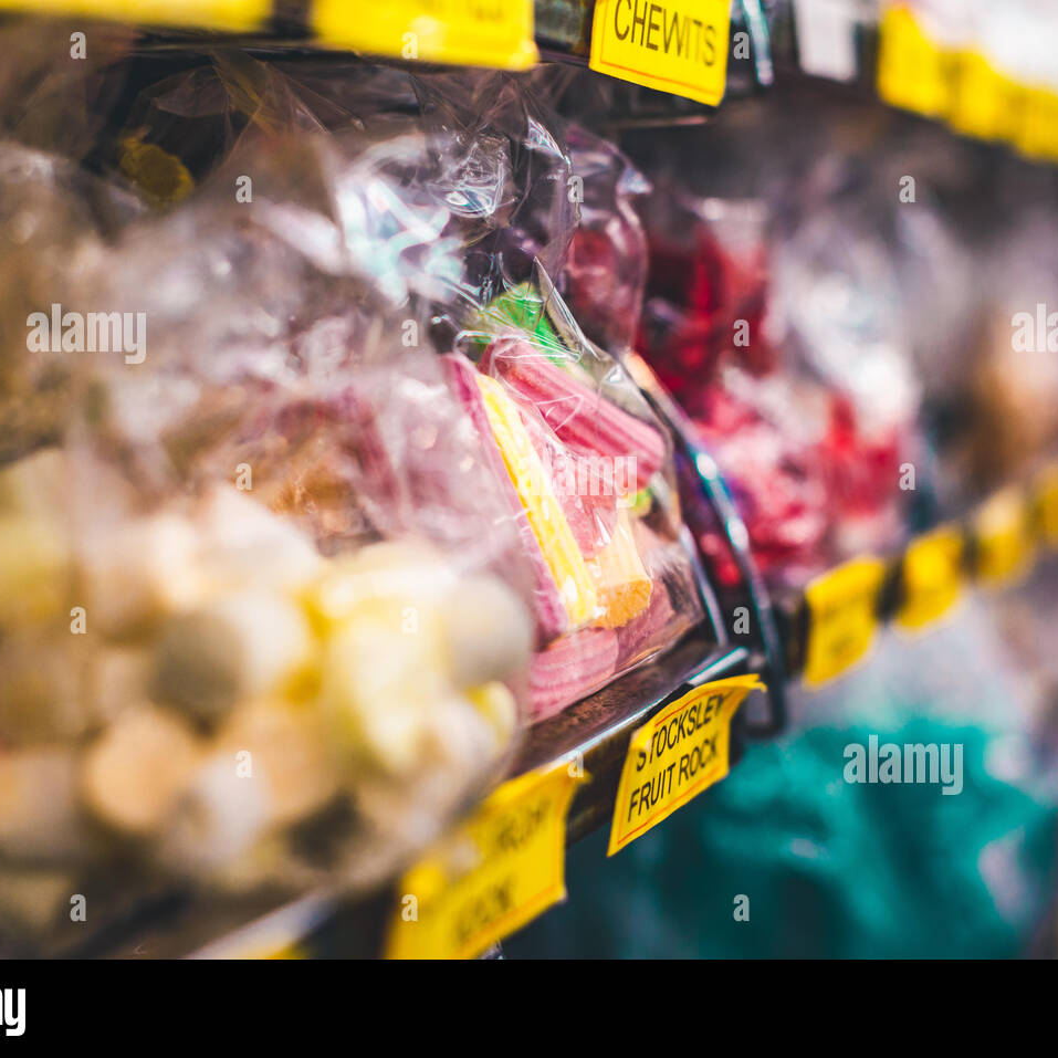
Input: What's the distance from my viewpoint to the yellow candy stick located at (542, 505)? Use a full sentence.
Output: Seen from the camera, the yellow candy stick located at (542, 505) lies at a depth of 45.3 cm.
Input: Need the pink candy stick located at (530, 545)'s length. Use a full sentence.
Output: The actual length of the pink candy stick located at (530, 545) is close to 8.1 cm.
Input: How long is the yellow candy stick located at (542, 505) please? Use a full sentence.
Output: Judging from the image, the yellow candy stick located at (542, 505) is about 7.4 cm long.
